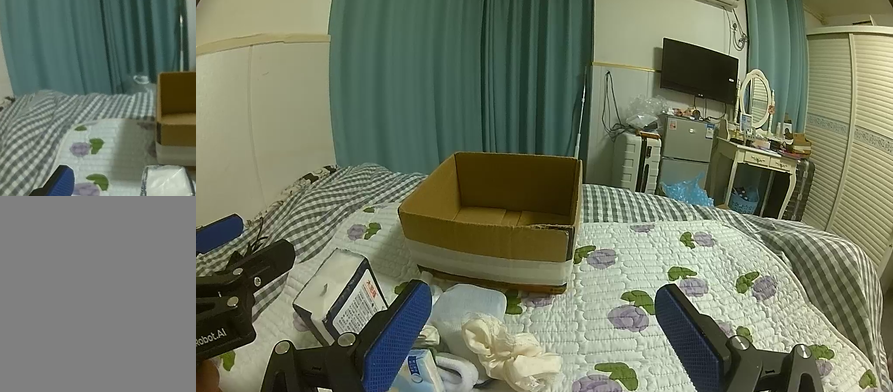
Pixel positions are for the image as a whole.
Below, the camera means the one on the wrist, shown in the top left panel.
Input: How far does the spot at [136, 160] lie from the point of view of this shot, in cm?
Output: 39 centimeters
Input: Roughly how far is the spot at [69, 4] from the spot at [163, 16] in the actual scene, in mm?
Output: 1108 millimeters
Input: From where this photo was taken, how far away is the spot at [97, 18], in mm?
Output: 2010 millimeters
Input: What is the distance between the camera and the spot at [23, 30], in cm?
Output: 101 centimeters
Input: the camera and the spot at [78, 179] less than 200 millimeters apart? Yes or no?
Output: No
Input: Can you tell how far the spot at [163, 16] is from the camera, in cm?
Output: 204 centimeters
